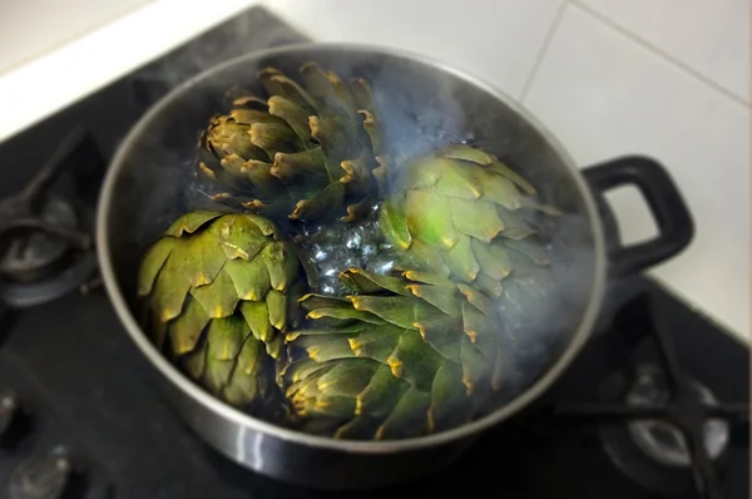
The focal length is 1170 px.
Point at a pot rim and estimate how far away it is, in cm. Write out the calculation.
Pixel: (315, 438)
Opposite edges: (97, 231), (597, 306)
Apparent size = √((597 - 97)² + (306 - 231)²) = 506 px
Actual size ≈ 24.0 cm
Distance from the camera = focal length × actual size / apparent size = 1170 × 24.0 / 506 = 55.5 cm
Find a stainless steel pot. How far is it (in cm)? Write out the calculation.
Pixel: (412, 126)
Opposite edges: (102, 271), (678, 201)
Apparent size = √((678 - 102)² + (271 - 201)²) = 580 px
Actual size ≈ 30.0 cm
Distance from the camera = focal length × actual size / apparent size = 1170 × 30.0 / 580 = 60.5 cm
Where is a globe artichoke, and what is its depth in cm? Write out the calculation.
Pixel: (396, 356)
Opposite edges: (283, 379), (509, 336)
Apparent size = √((509 - 283)² + (379 - 336)²) = 230 px
Actual size ≈ 10.3 cm
Distance from the camera = focal length × actual size / apparent size = 1170 × 10.3 / 230 = 52.4 cm
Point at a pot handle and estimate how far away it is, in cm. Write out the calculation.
Pixel: (657, 203)
Opposite edges: (621, 158), (661, 261)
Apparent size = √((661 - 621)² + (261 - 158)²) = 110 px
Actual size ≈ 6.6 cm
Distance from the camera = focal length × actual size / apparent size = 1170 × 6.6 / 110 = 70.2 cm
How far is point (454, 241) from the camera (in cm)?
51.9
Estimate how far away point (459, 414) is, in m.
0.562
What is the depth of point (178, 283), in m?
0.531
